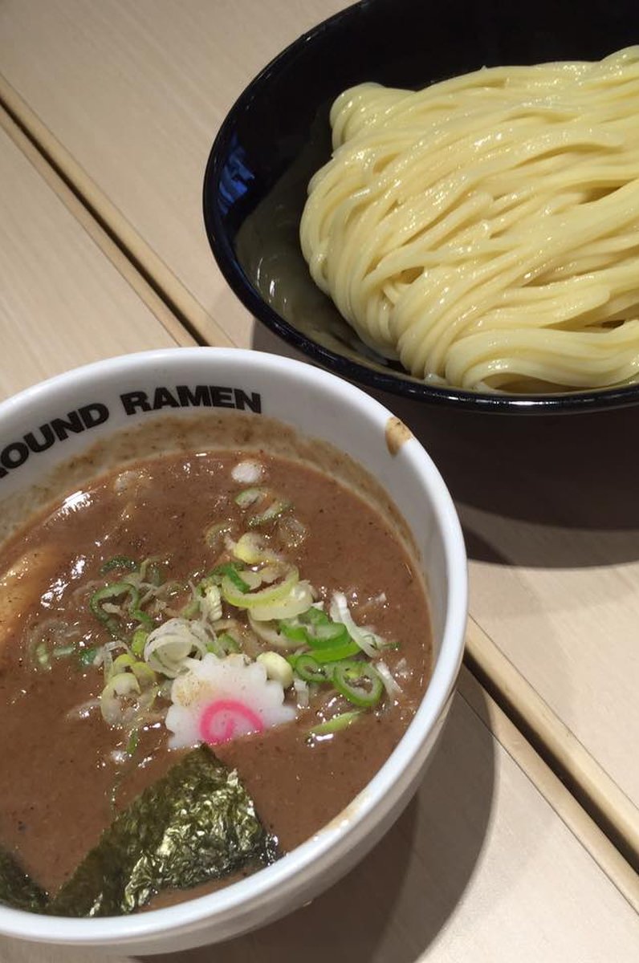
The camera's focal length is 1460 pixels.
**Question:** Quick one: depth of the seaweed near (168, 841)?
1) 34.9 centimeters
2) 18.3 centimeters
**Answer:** 1

